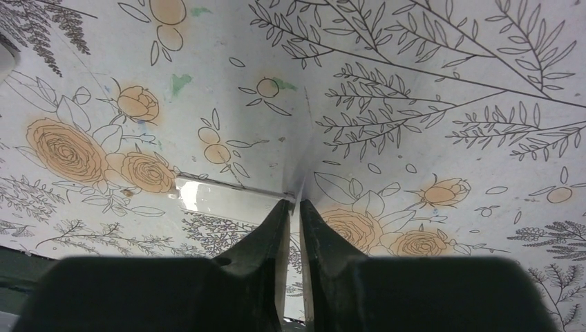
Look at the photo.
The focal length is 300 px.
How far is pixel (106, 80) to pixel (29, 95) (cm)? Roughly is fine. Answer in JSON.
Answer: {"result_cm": 4}
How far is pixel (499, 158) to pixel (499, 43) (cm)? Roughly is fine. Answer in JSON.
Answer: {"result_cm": 5}
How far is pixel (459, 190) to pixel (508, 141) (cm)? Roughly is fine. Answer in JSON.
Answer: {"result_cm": 3}
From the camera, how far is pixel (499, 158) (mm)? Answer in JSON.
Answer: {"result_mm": 120}
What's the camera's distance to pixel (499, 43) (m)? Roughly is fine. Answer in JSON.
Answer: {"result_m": 0.09}
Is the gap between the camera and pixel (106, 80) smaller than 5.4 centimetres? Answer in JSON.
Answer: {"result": false}
